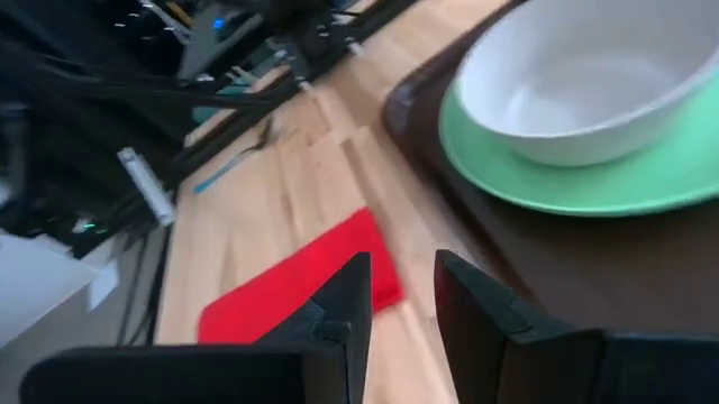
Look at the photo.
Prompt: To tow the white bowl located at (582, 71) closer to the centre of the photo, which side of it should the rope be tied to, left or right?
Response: left

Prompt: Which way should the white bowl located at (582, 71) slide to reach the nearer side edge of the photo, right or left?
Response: right

